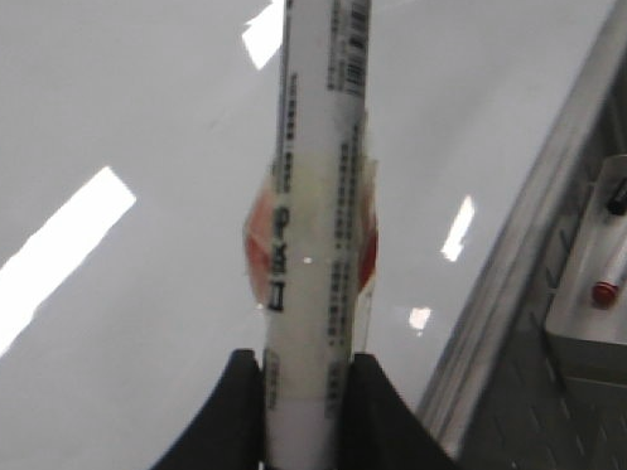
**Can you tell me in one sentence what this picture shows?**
A long white cylindrical object with dark printing stands upright between two black fingers, with a blurry red and white shape behind it, a shiny grey surface with bright reflections, and a pale item with a red spot at the right edge.

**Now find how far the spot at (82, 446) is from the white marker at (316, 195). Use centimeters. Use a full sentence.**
The direct distance between the white marker at (316, 195) and the spot at (82, 446) works out to 12.8 centimeters.

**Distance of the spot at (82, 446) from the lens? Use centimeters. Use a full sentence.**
Looking through the camera, the spot at (82, 446) is about 18.8 centimeters away.

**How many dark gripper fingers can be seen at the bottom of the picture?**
Two dark gripper fingers can be seen at the bottom.

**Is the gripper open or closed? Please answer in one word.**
Closed

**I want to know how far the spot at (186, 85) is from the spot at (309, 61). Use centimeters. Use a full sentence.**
Measured in 3D, the distance from the spot at (186, 85) to the spot at (309, 61) is 18.7 centimeters.

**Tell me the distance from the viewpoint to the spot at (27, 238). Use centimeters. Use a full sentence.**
Relative to the camera, the spot at (27, 238) sits at a depth of 21.9 centimeters.

